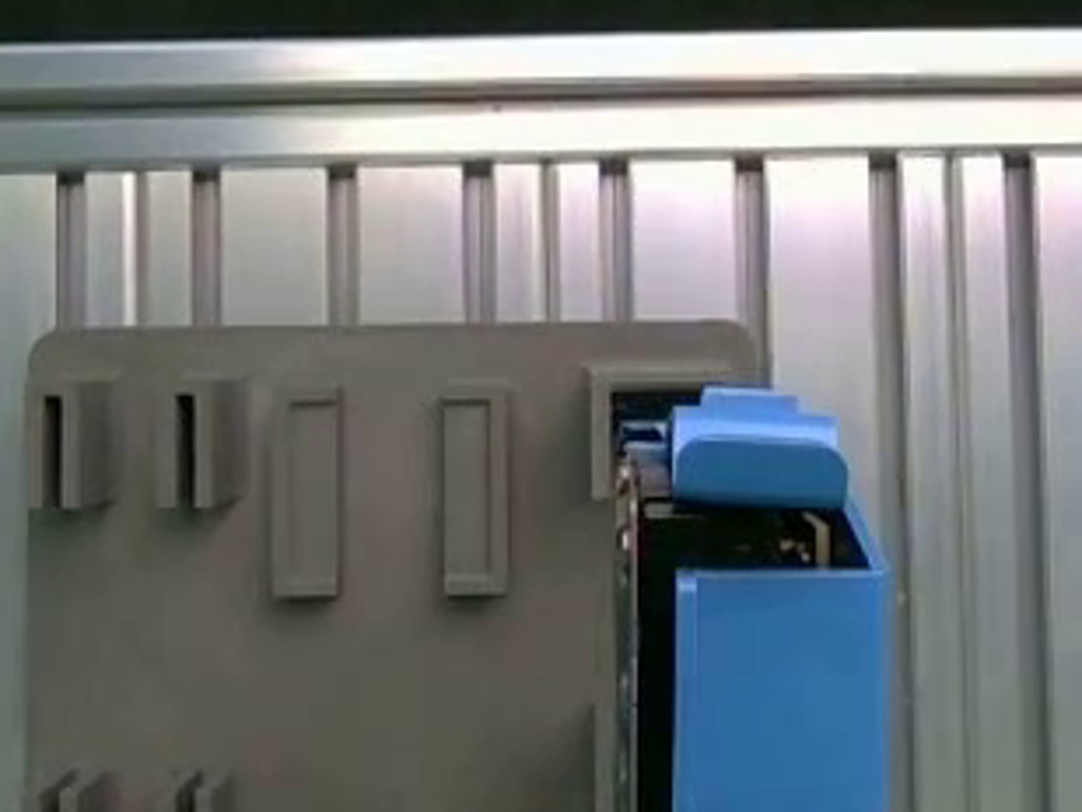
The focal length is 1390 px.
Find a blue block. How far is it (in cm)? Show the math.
Location: (779, 649)
Edge pixels: (677, 677), (891, 677)
Span in pixels = 891 - 677 = 214 px
Physical span ~ 1.9 cm
Distance from the camera = focal length * physical span / span in pixels = 1390 * 1.9 / 214 = 12.3 cm
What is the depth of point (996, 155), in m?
0.41
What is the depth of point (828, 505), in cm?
13.5
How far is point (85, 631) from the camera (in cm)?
38.8
